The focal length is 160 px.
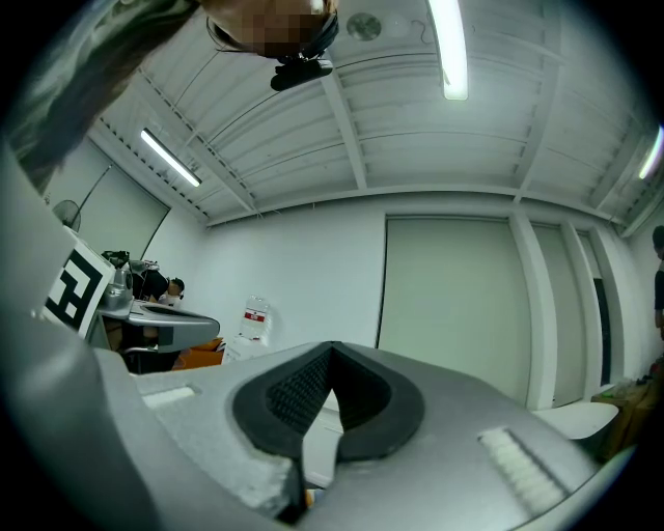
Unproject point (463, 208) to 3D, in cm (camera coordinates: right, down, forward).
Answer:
(142.7, -64.1, 137.9)

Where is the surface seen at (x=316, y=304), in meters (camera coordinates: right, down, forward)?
(-0.161, 0.357, 1.452)

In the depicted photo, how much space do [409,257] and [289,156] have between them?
5.718 ft

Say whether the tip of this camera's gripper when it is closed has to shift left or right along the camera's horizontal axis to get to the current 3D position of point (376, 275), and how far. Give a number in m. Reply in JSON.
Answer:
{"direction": "right", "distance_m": 0.396}

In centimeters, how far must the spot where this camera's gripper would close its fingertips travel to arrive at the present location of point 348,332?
126.5

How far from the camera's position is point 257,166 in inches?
67.83

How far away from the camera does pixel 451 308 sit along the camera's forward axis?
1158 mm

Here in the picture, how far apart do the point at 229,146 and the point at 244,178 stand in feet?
1.733

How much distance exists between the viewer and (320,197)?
1.887 m

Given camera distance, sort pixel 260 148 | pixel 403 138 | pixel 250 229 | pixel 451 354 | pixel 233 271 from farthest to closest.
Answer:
pixel 250 229
pixel 233 271
pixel 260 148
pixel 403 138
pixel 451 354

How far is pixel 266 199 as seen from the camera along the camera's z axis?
2.282 metres

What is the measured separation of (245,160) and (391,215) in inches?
78.27

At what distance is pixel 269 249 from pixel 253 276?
40.8cm

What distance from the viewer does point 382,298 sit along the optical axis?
53.95 inches

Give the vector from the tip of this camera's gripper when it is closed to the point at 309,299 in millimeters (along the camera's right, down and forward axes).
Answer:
(-230, 264, 1391)

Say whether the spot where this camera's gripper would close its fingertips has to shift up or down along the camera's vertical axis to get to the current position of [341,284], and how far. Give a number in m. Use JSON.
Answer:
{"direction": "down", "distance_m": 0.116}

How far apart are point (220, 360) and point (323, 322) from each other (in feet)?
4.230

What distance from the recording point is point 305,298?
4.962ft

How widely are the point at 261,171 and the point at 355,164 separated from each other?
127.1cm

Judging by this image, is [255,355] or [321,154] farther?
[321,154]

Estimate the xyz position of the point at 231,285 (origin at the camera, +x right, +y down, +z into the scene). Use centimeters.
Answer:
(-141.5, 26.1, 193.5)

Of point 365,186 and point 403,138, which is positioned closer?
point 403,138

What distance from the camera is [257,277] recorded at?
72.27 inches

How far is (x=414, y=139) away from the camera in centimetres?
114.0

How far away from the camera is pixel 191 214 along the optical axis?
101.93 inches

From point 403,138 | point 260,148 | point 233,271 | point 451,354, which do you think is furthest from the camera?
point 233,271

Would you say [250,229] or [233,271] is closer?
[233,271]
